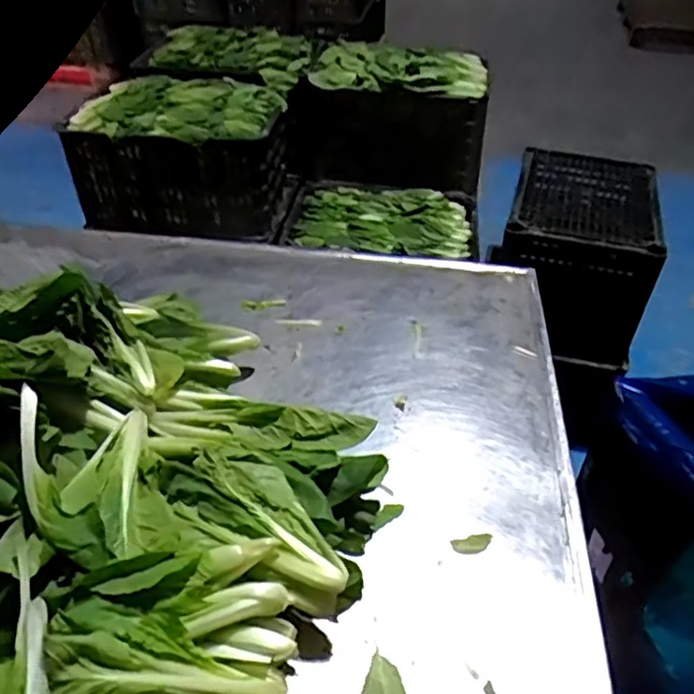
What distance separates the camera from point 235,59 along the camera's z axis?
159.5 cm

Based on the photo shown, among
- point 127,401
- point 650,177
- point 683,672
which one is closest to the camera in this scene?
point 127,401

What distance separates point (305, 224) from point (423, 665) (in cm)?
118.1

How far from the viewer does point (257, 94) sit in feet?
4.799

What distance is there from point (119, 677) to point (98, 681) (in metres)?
0.011

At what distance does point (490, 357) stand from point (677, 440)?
1.012 ft

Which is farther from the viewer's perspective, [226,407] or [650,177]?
[650,177]

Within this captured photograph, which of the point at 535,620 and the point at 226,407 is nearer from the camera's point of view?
the point at 535,620

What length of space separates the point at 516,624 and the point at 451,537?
0.256ft

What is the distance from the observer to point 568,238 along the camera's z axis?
1.187 m

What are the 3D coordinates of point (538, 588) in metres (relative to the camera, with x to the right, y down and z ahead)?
(0.141, 0.178, 0.471)

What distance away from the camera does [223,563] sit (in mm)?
405

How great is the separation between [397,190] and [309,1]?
154.2 centimetres

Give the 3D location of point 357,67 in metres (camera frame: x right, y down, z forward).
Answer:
(0.026, -0.664, 1.521)

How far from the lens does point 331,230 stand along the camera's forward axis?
1.464m

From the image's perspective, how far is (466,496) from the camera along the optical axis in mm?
522

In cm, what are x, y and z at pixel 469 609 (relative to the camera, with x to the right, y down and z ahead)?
(8.7, 18.8, 45.8)

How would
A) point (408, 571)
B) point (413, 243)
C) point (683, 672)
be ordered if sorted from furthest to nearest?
1. point (413, 243)
2. point (683, 672)
3. point (408, 571)

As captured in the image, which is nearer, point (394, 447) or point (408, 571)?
point (408, 571)

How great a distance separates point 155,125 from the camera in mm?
1363

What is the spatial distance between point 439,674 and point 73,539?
0.251 meters

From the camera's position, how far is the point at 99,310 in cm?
56.2

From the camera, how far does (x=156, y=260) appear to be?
2.577 ft
